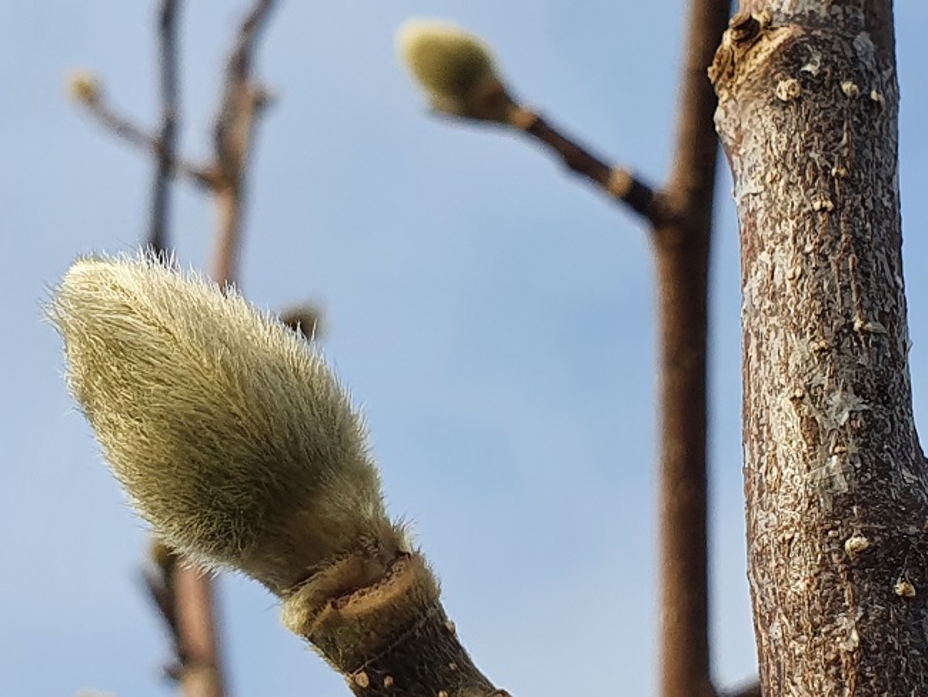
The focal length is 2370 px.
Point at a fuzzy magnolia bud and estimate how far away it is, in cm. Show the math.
Position in the image: (222, 427)
Edge pixels: (70, 270), (374, 579)
Span in the image = sqrt((374 - 70)^2 + (579 - 270)^2) = 433 px
Real span ≈ 3.3 cm
Distance from the camera = focal length * real span / span in the image = 2370 * 3.3 / 433 = 18.1 cm
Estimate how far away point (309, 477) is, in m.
0.182
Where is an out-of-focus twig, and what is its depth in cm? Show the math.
Position in the image: (144, 140)
Edge pixels: (82, 100), (210, 184)
Span in the image = sqrt((210 - 82)^2 + (184 - 100)^2) = 153 px
Real span ≈ 2.5 cm
Distance from the camera = focal length * real span / span in the image = 2370 * 2.5 / 153 = 38.7 cm
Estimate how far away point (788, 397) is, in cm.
17.7
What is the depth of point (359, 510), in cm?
18.4
